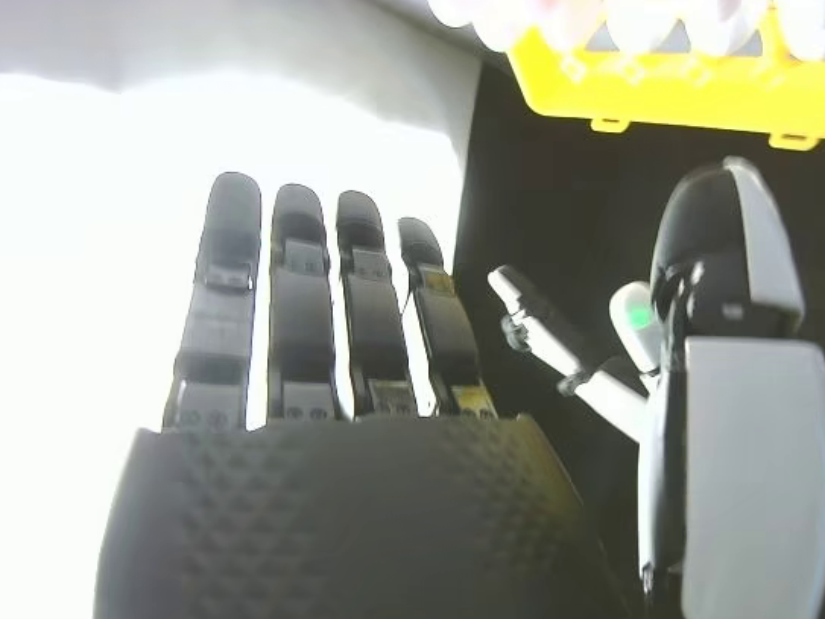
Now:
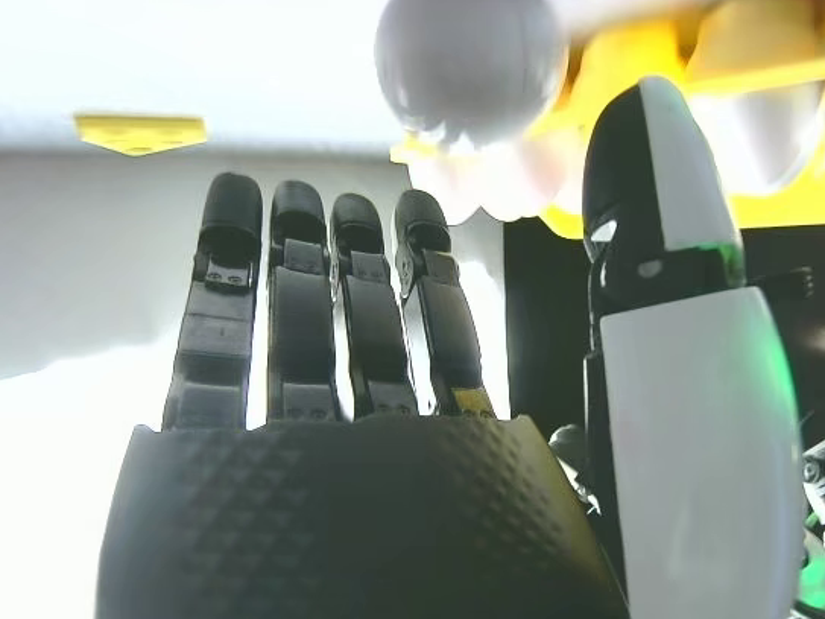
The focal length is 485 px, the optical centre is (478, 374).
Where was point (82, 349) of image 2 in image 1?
[51, 75]
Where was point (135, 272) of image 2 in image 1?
[120, 18]
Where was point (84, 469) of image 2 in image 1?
[29, 200]
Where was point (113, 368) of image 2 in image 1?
[79, 107]
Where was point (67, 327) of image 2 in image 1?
[39, 46]
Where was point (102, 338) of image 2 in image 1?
[74, 72]
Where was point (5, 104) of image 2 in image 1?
out of view
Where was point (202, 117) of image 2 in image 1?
out of view
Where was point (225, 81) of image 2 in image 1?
out of view
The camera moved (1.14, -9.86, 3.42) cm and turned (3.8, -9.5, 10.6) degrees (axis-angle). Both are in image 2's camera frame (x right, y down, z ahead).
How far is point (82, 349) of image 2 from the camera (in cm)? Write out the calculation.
In image 1: (51, 75)
Lens distortion: too large to triangulate
Depth ≈ 29.0 cm
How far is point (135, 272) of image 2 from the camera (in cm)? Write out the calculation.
In image 1: (120, 18)
Lens distortion: too large to triangulate
Depth ≈ 30.6 cm
